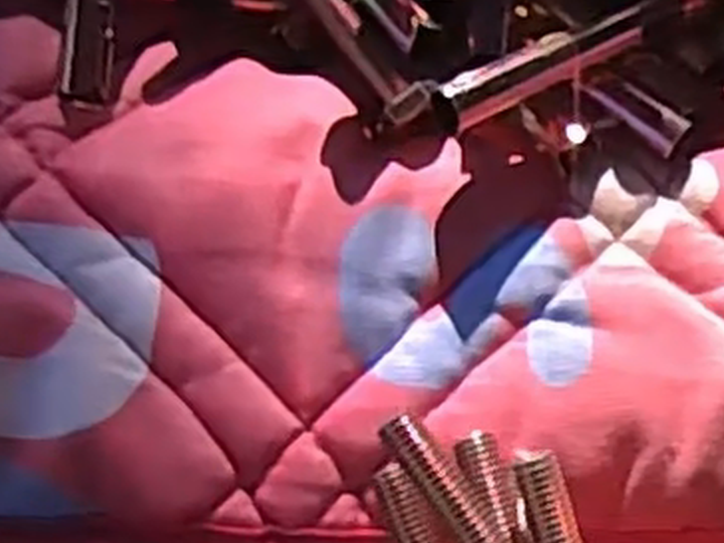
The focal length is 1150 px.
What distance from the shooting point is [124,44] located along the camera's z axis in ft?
0.960

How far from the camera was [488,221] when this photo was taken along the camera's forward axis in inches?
10.75

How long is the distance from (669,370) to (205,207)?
111 millimetres

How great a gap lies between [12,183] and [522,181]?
11.9 centimetres

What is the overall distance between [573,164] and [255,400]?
0.094m

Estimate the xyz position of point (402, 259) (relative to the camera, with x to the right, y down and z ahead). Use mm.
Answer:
(10, -2, 267)

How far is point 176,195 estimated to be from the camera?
0.882ft

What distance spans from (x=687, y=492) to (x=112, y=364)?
0.436 ft

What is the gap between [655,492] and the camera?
0.255 metres

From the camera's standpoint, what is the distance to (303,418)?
261mm

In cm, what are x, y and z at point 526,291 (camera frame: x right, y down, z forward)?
(3.8, 0.5, 26.7)

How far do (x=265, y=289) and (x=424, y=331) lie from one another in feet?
0.123

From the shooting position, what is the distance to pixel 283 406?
0.263 meters

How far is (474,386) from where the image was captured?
0.858 ft

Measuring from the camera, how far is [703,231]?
270mm

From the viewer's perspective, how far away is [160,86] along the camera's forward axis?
0.958 ft

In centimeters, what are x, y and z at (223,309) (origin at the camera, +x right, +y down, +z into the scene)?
(-3.1, 0.9, 26.5)
